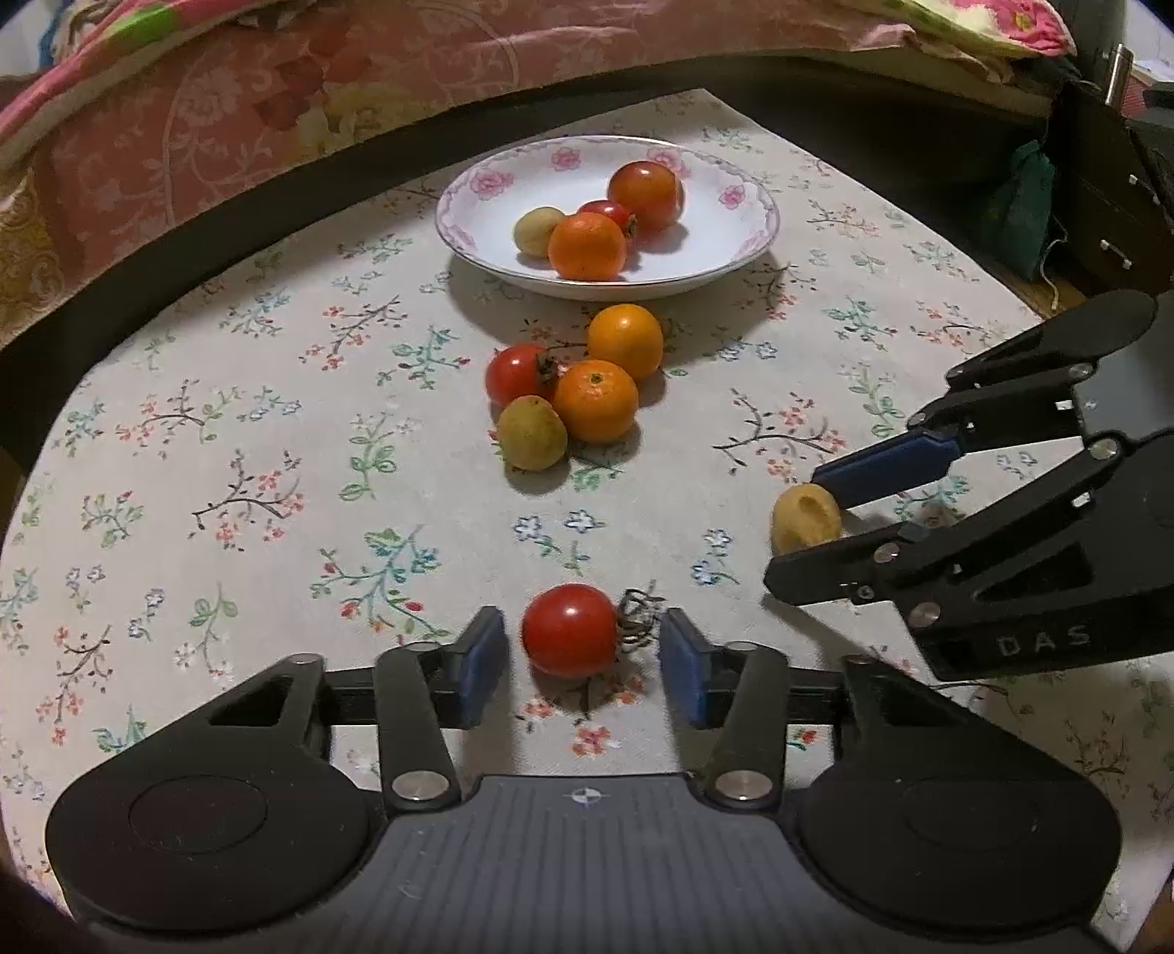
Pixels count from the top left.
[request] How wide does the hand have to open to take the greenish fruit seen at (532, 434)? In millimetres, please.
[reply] 23 millimetres
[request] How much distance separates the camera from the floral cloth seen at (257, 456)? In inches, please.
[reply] 8.1 inches
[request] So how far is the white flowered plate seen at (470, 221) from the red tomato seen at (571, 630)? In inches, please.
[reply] 9.2 inches
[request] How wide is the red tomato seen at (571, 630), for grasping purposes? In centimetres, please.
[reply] 2.7 centimetres
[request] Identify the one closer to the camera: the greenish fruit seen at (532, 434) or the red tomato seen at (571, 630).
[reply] The red tomato
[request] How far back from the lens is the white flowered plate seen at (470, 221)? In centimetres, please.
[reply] 27.1 centimetres
